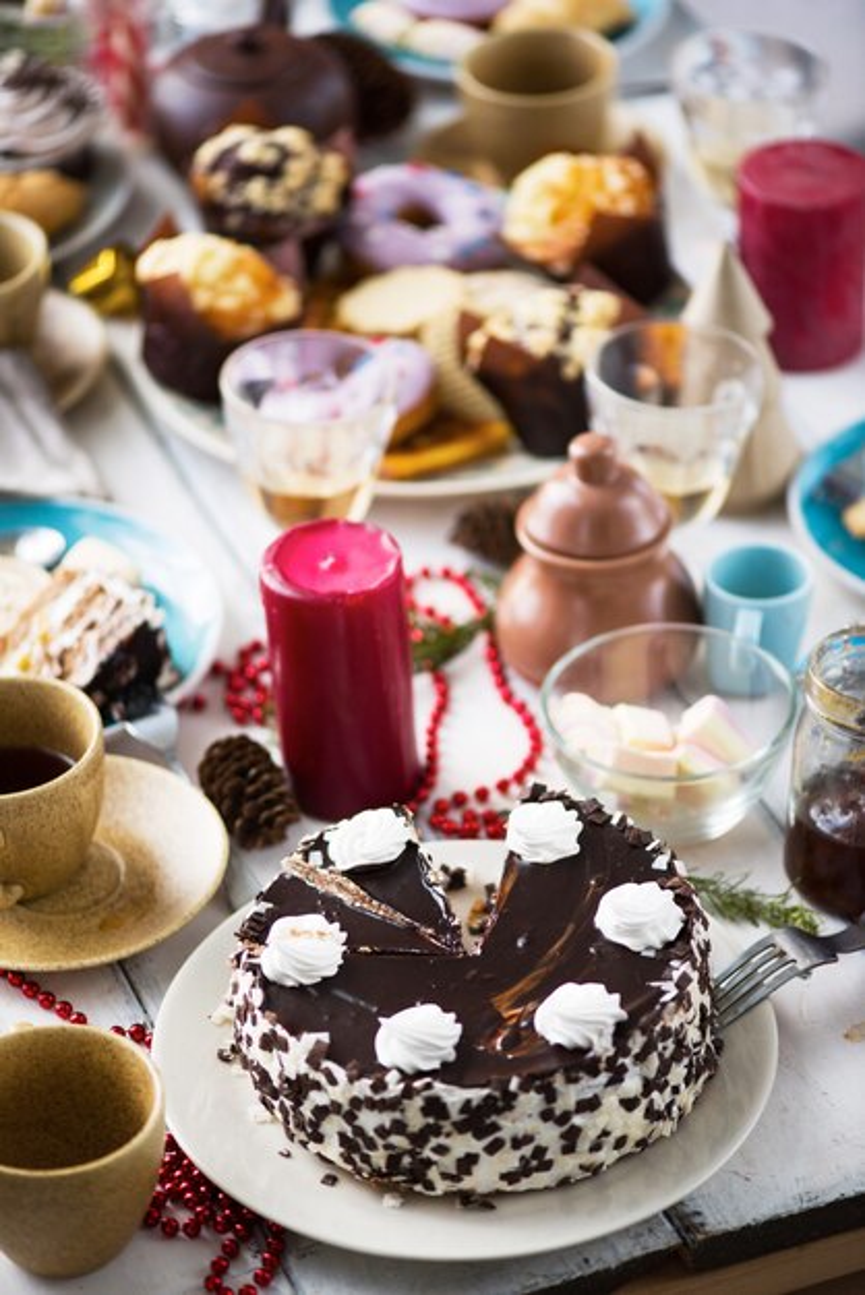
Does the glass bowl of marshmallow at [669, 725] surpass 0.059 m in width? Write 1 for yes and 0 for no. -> 1
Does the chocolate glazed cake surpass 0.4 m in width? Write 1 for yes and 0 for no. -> 0
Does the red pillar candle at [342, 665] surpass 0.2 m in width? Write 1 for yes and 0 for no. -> 0
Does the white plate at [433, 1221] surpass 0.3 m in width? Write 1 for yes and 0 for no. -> 0
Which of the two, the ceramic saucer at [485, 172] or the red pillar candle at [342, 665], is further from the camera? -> The ceramic saucer.
